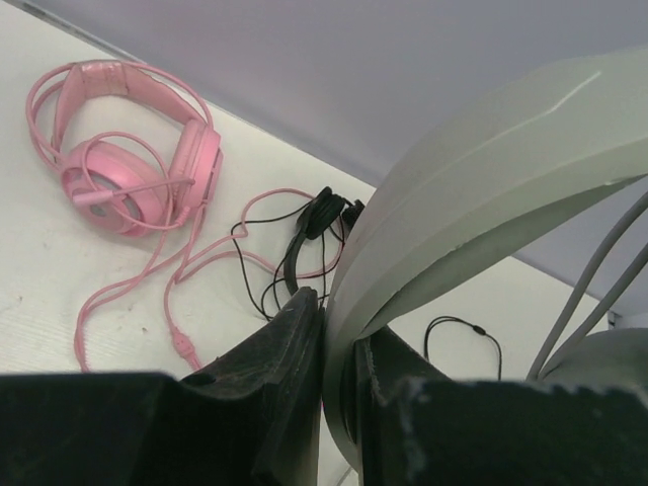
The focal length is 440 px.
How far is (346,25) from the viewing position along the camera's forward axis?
445 millimetres

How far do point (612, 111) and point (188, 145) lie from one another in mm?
428

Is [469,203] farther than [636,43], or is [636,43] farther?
[636,43]

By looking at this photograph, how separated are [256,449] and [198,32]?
0.538m

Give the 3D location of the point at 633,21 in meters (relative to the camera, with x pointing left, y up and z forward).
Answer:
(-0.267, 0.191, 0.359)

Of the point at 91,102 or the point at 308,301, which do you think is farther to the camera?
the point at 91,102

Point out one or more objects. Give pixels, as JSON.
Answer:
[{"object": "band", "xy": [533, 152]}]

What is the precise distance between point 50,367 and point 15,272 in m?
0.098

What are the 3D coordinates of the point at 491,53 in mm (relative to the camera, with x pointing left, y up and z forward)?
(-167, 188, 424)

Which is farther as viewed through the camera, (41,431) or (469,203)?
(469,203)

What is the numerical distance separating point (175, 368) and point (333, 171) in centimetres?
34.0

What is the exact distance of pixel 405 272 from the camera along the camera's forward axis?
3.48 inches

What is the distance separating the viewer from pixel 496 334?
26.99 inches

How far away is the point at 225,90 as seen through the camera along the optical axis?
582 mm

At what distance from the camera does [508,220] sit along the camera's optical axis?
7.7cm

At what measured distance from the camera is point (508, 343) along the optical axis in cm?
68.9

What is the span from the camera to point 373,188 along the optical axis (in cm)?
66.9

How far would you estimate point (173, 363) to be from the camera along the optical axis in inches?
18.74
